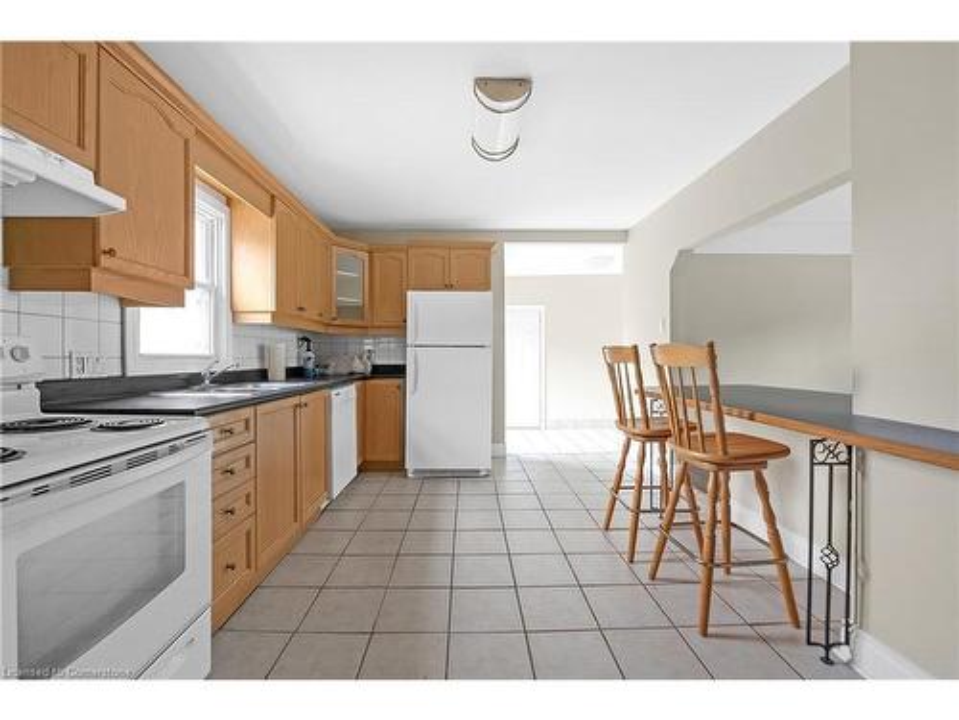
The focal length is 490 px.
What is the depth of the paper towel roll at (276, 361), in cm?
382.0
